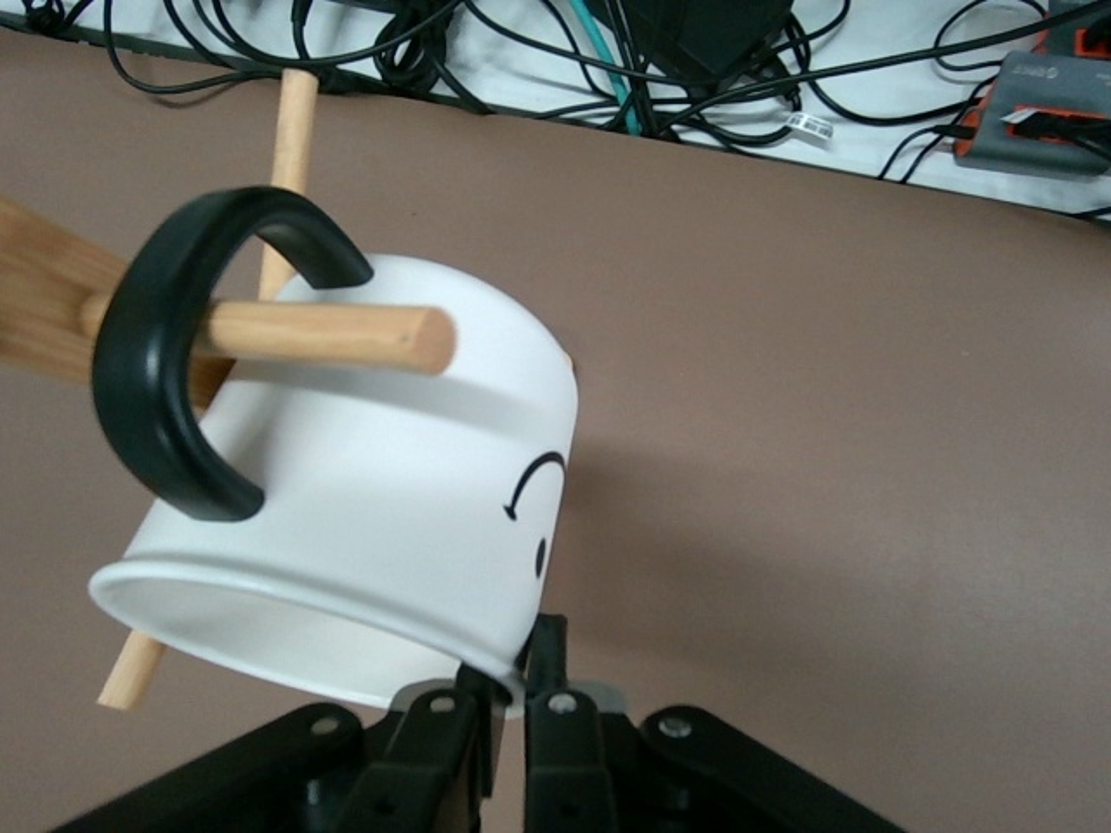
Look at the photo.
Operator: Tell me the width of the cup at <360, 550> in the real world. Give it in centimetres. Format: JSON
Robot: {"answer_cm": 9}
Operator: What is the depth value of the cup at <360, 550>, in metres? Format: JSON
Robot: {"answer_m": 0.12}
